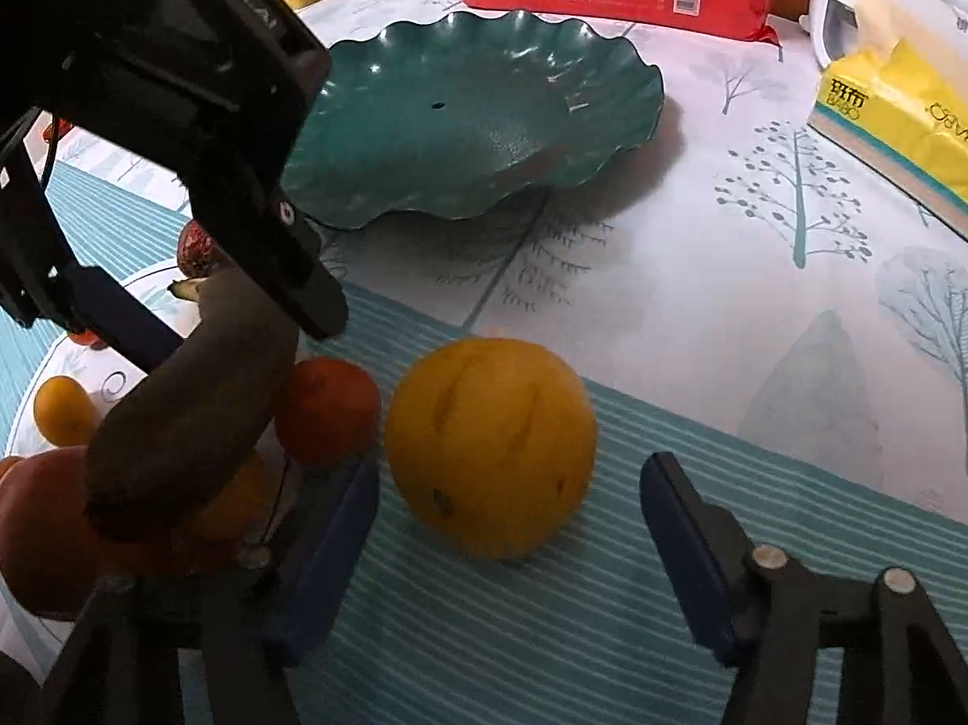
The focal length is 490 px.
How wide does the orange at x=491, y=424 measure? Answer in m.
It measures about 0.050 metres.

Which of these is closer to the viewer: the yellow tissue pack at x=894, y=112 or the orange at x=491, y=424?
Pretty sure it's the orange.

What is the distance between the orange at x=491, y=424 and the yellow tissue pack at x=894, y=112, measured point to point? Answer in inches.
Around 11.0 inches.

